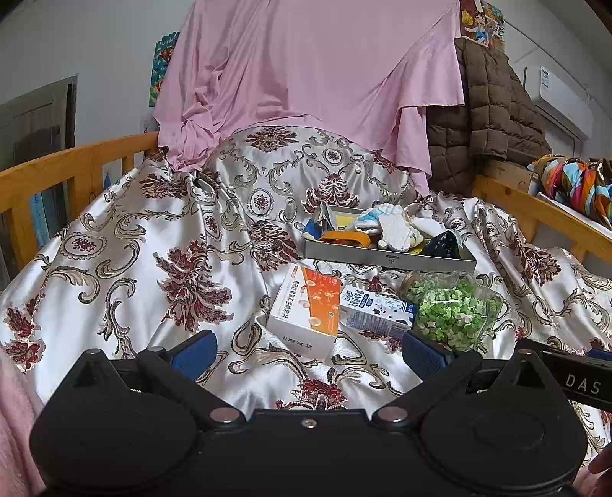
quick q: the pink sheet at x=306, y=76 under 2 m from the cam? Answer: Yes.
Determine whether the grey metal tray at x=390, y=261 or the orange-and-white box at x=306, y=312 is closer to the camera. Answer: The orange-and-white box.
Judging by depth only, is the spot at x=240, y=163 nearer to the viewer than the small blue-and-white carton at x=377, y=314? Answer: No.
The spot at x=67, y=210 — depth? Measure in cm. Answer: 42.6 cm.
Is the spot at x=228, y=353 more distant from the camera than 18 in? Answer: No.
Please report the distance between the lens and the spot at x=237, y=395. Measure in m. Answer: 0.201 m.
